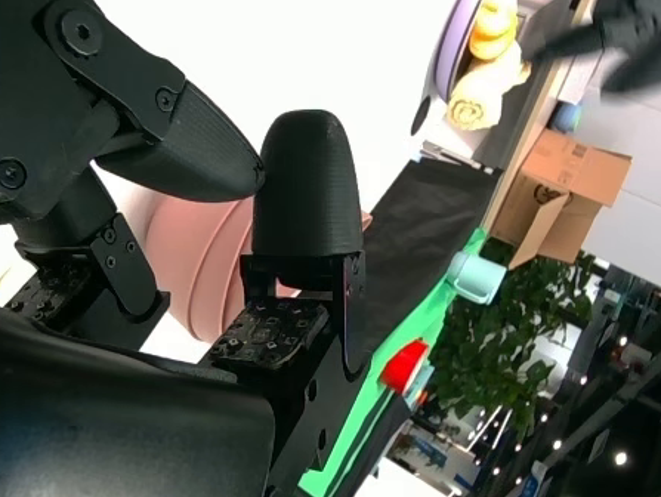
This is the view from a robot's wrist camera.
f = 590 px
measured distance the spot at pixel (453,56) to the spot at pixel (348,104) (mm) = 180
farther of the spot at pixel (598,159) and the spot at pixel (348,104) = spot at pixel (598,159)
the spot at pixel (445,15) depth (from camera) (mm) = 740
